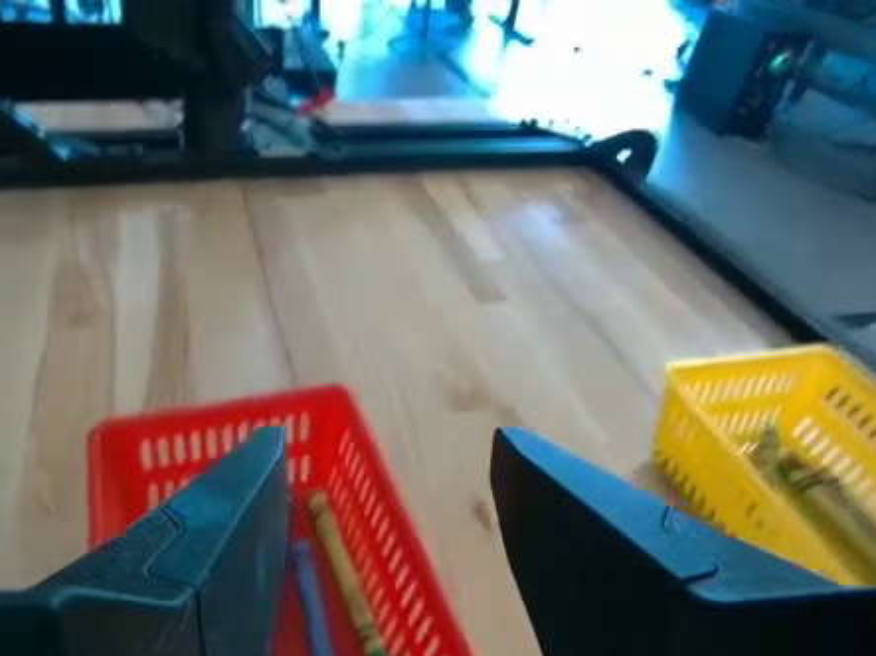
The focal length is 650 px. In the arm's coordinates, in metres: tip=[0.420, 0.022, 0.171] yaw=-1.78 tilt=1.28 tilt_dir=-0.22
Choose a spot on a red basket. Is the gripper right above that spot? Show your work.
Red basket: at (153, 447)
Going straight down, the gripper lands: below the picture
Gap right in the picture ≈ -0.087 m
Gap up in the picture ≈ 0.120 m
Picture right, in the arm's axes = (cos(yaw), sin(yaw)) = (cos(-1.78), sin(-1.78)) = (-0.208, -0.978)
Picture up, in the arm's axes = (-sin(yaw), cos(yaw)) = (0.978, -0.208)
Move = gap right * picture right + gap up * picture up = -0.087 * (-0.208, -0.978) + 0.120 * (0.978, -0.208) = (0.135, 0.060) m
Target = tip + move = (0.420, 0.022) + (0.135, 0.060) = (0.555, 0.082) m
Length of the move = sqrt(0.135^2 + 0.060^2) = 0.148 m
Lined up (within 0.02 m)? 0.148 >= 0.02, so no
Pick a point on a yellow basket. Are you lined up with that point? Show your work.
Yellow basket: at (855, 431)
Going straight down, the gripper lands: below the picture
Gap right in the picture ≈ 0.257 m
Gap up in the picture ≈ 0.162 m
Picture right, in the arm's axes = (cos(yaw), sin(yaw)) = (cos(-1.78), sin(-1.78)) = (-0.208, -0.978)
Picture up, in the arm's axes = (-sin(yaw), cos(yaw)) = (0.978, -0.208)
Move = gap right * picture right + gap up * picture up = 0.257 * (-0.208, -0.978) + 0.162 * (0.978, -0.208) = (0.105, -0.285) m
Target = tip + move = (0.420, 0.022) + (0.105, -0.285) = (0.525, -0.263) m
Length of the move = sqrt(0.105^2 + (-0.285)^2) = 0.304 m
Lined up (within 0.02 m)? 0.304 >= 0.02, so no
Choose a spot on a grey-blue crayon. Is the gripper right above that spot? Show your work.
Grey-blue crayon: at (301, 552)
Going straight down, the gripper lands: below the picture
Gap right in the picture ≈ -0.021 m
Gap up in the picture ≈ 0.096 m
Picture right, in the arm's axes = (cos(yaw), sin(yaw)) = (cos(-1.78), sin(-1.78)) = (-0.208, -0.978)
Picture up, in the arm's axes = (-sin(yaw), cos(yaw)) = (0.978, -0.208)
Move = gap right * picture right + gap up * picture up = -0.021 * (-0.208, -0.978) + 0.096 * (0.978, -0.208) = (0.098, 0.001) m
Target = tip + move = (0.420, 0.022) + (0.098, 0.001) = (0.518, 0.023) m
Length of the move = sqrt(0.098^2 + 0.001^2) = 0.098 m
Lined up (within 0.02 m)? 0.098 >= 0.02, so no
